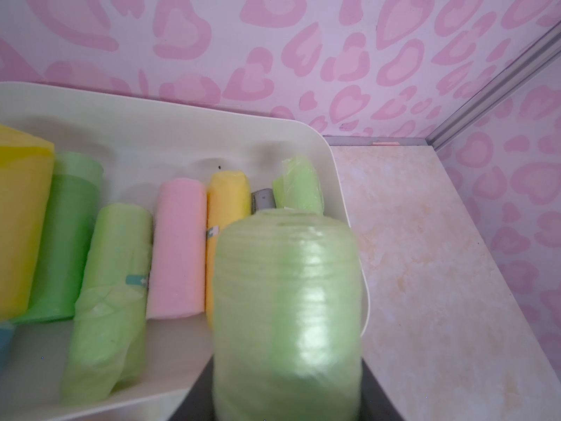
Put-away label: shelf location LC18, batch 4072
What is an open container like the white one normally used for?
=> It is normally used for storing things and keeping them together.
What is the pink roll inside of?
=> The pink roll is in a white open container, together with other colored rolls.
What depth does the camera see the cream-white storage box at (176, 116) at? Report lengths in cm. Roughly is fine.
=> Around 27 centimetres
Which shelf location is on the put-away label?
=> Shelf location LC18
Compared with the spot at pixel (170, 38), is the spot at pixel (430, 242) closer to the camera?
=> No
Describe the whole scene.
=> A gripper holds a light green roll in front of an open white container. Green, pink and yellow rolls lie in the container, which stands on a pale surface. The walls behind are covered in a pink heart pattern.
